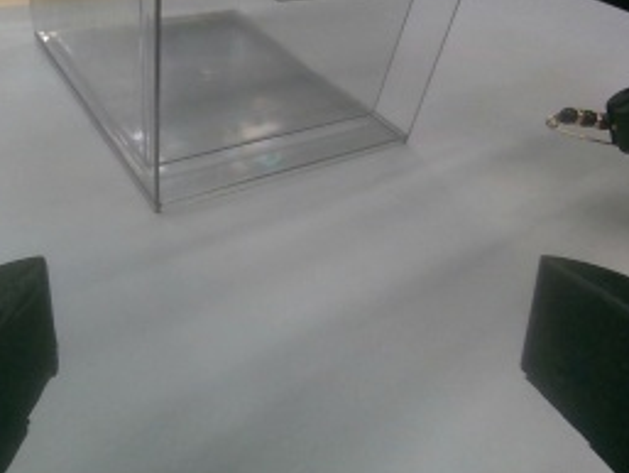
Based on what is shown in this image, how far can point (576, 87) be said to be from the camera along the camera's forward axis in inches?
16.53

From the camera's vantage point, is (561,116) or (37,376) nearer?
(37,376)

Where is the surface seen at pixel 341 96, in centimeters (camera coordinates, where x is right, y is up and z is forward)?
(1.3, 7.2, 28.2)

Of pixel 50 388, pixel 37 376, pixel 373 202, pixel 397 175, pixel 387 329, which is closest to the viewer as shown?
pixel 37 376

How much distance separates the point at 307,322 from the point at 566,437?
0.308 feet

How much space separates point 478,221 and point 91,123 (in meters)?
0.199

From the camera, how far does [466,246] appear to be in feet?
0.832

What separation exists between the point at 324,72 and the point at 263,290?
115mm

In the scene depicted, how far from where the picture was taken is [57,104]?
0.269m

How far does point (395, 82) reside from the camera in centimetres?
29.6

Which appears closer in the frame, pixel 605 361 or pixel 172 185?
pixel 605 361

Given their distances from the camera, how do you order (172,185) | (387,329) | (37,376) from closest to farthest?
(37,376) → (387,329) → (172,185)

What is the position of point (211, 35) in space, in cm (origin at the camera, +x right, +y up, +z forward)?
(-4.1, 8.0, 20.9)

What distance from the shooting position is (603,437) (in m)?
0.082

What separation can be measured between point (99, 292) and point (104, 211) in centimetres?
4.6

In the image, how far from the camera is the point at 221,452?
6.12 inches

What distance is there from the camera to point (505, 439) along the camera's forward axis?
18.3 cm

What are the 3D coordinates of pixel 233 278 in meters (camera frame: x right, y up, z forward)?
(-0.032, -0.016, 0.207)

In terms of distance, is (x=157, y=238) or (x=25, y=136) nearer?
(x=157, y=238)

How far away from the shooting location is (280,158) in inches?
10.73

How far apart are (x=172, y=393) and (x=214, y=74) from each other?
0.432 feet

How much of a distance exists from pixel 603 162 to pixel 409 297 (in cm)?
18.9

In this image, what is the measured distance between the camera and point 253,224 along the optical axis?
233 mm
